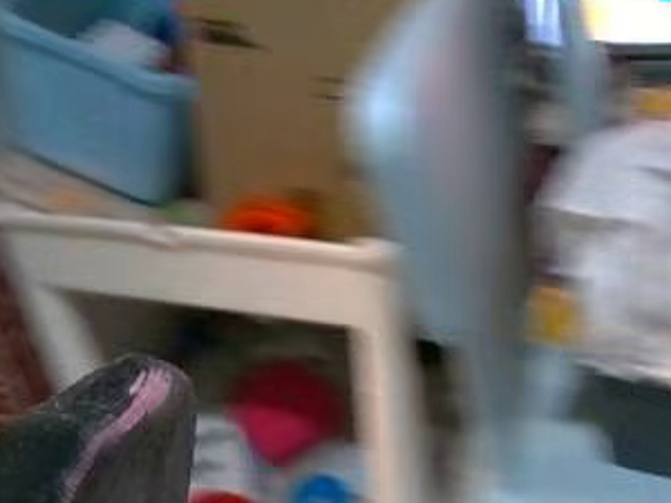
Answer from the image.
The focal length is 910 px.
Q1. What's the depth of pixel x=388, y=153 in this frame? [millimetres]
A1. Approximately 533 mm.

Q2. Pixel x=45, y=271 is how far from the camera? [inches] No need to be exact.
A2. Depth: 41 in.

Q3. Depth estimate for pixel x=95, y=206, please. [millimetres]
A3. The depth is 1071 mm.

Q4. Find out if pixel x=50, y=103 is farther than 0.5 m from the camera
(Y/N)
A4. Y

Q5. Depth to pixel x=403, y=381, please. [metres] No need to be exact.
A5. 0.94 m.

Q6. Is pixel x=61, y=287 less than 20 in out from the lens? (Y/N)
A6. N

